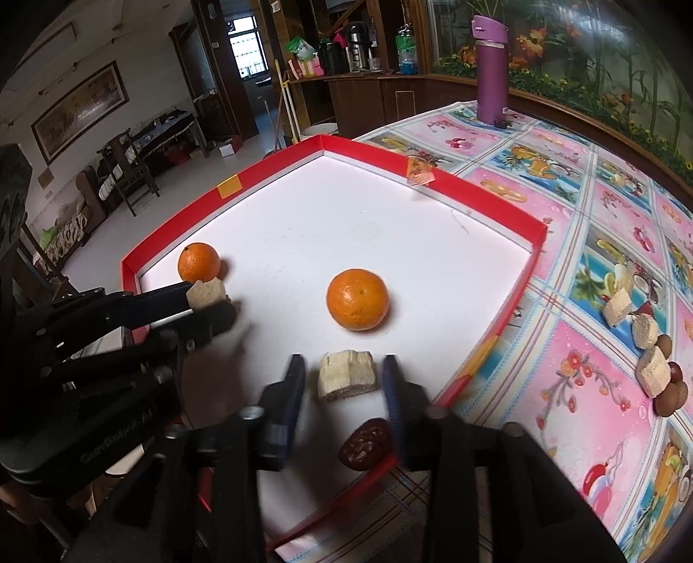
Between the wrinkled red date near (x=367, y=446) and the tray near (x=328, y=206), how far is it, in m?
0.19 m

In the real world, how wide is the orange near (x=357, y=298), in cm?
3 cm

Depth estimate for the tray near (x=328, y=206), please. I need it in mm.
223 mm

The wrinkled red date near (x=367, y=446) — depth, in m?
0.10 m

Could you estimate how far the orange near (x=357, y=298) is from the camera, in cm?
13 cm

